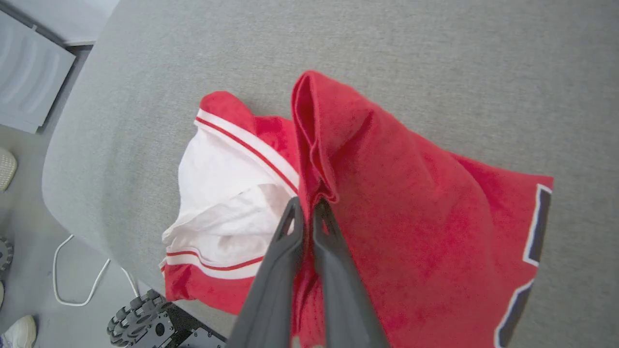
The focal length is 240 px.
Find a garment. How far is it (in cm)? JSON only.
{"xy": [441, 214], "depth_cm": 13.5}
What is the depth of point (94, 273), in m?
0.813
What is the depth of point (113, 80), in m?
0.350
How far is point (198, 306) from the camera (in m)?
0.227
